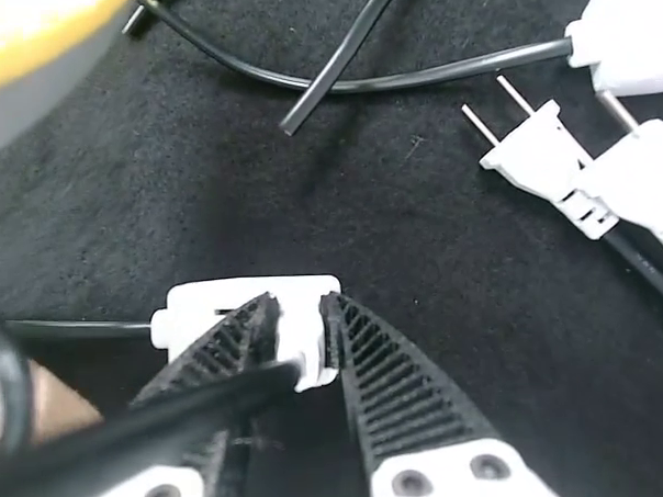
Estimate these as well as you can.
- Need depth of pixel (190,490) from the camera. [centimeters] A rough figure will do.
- 7 centimeters.
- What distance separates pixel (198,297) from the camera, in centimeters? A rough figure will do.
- 15 centimeters.
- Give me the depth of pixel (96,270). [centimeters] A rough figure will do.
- 17 centimeters.
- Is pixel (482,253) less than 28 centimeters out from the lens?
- Yes.
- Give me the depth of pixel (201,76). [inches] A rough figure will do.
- 7 inches.
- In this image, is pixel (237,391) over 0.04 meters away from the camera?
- Yes.
